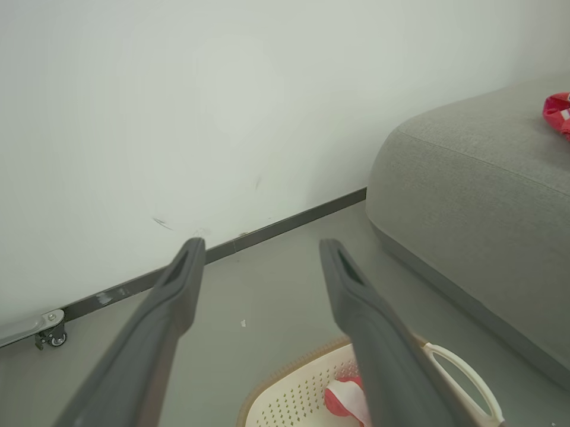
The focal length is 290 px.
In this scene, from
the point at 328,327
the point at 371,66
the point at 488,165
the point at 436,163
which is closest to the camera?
the point at 488,165

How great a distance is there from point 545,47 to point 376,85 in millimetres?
791

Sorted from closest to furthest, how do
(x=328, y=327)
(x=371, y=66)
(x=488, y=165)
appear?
(x=488, y=165)
(x=328, y=327)
(x=371, y=66)

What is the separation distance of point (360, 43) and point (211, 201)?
20.28 inches

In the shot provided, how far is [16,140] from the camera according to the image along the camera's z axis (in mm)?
457

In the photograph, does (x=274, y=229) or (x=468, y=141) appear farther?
(x=274, y=229)

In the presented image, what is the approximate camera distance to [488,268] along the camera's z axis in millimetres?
462

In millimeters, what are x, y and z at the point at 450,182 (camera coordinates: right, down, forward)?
(269, -51, 487)

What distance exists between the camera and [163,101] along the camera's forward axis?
0.543 m

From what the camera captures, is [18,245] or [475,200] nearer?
[475,200]

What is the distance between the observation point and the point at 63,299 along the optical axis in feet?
2.063

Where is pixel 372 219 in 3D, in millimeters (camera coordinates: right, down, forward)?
(206, 15, 703)

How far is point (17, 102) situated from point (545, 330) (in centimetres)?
87.5

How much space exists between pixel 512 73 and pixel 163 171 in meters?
1.190

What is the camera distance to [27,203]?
19.97 inches

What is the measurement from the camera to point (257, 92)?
624 mm

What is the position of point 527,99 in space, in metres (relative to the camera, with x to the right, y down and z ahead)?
(0.448, -0.211, 0.539)

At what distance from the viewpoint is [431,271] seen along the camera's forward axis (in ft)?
1.959

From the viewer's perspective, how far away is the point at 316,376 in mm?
416

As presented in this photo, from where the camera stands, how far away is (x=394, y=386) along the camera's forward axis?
63 mm

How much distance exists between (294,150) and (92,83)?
17.84 inches

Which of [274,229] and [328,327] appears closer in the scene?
[328,327]

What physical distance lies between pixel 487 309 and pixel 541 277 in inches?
5.28
